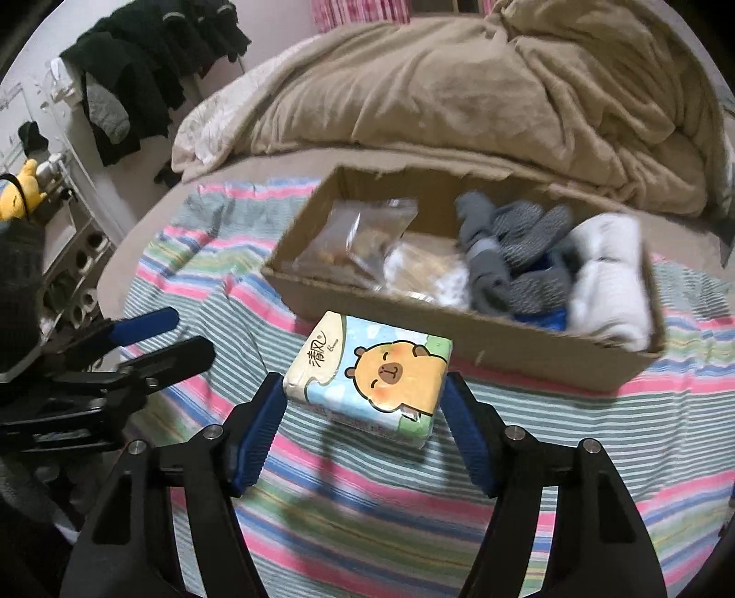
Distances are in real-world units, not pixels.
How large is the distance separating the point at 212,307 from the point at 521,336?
0.711 ft

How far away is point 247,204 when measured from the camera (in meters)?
0.34

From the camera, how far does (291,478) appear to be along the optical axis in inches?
6.46

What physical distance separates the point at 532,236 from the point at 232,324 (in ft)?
0.72

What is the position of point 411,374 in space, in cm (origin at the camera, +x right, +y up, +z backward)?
(1.9, -2.8, -10.6)

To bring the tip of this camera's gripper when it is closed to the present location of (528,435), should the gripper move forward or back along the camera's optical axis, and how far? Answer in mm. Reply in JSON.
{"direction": "back", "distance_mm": 60}

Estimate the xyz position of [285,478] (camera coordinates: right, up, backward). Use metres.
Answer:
(-0.054, -0.123, -0.164)

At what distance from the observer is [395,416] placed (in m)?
0.10

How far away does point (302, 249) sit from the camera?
0.21 metres

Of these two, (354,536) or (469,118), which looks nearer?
(354,536)

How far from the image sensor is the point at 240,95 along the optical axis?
489 millimetres

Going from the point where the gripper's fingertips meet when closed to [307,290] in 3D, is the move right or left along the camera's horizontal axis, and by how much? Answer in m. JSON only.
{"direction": "left", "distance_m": 0.034}

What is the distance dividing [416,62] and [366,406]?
0.47 meters

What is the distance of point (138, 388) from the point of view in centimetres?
9.0

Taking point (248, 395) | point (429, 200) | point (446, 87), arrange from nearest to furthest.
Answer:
1. point (248, 395)
2. point (429, 200)
3. point (446, 87)

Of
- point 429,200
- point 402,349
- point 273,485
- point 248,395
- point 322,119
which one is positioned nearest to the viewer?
point 402,349

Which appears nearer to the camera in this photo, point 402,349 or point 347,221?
point 402,349

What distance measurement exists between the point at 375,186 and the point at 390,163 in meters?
0.20

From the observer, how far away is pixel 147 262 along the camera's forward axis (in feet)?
0.97

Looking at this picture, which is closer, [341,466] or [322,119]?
[341,466]

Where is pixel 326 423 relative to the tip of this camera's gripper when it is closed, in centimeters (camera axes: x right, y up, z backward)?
(-2.5, -4.4, -4.5)

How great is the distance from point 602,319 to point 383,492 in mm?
159

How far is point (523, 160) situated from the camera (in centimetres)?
33.5

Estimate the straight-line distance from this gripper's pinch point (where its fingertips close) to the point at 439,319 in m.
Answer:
0.05

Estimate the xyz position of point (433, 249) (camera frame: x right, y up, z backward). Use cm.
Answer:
(6.0, 4.4, -23.3)

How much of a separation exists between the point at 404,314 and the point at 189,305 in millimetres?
253

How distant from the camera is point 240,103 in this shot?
0.48 meters
